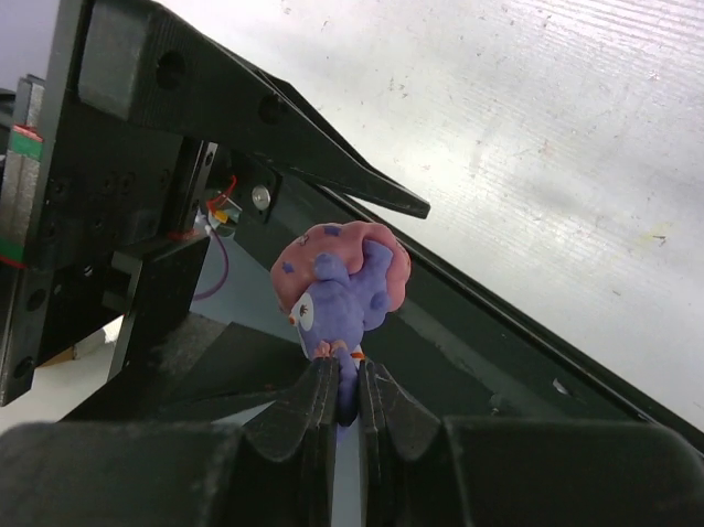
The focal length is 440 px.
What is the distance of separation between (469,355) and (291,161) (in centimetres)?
34.1

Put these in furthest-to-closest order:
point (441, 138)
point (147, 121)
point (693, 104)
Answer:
point (441, 138), point (693, 104), point (147, 121)

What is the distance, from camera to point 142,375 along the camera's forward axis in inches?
6.00

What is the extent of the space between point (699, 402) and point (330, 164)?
1.115 ft

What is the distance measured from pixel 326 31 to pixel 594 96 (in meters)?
0.250

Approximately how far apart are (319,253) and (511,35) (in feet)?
0.830

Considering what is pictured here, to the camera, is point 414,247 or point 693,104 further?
point 414,247

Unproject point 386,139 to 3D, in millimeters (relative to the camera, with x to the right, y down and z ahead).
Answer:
(33, -117, 407)

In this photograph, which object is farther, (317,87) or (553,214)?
(317,87)

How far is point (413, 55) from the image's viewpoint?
0.369 meters

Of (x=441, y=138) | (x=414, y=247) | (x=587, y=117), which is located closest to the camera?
(x=587, y=117)

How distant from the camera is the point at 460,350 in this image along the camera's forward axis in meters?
0.423

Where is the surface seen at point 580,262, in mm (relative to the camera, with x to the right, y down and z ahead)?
(177, 0, 335)

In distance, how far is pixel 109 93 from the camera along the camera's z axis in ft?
0.265

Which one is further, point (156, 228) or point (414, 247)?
point (414, 247)

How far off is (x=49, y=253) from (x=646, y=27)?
342mm

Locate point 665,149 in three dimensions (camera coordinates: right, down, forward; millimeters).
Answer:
(206, -75, 283)

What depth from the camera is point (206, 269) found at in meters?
0.633

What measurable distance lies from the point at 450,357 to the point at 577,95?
25.5 cm

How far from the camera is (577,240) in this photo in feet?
1.087

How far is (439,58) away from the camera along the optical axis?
1.170 ft

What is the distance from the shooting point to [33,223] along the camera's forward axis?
0.092 m

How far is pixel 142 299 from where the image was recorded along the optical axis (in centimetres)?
15.2
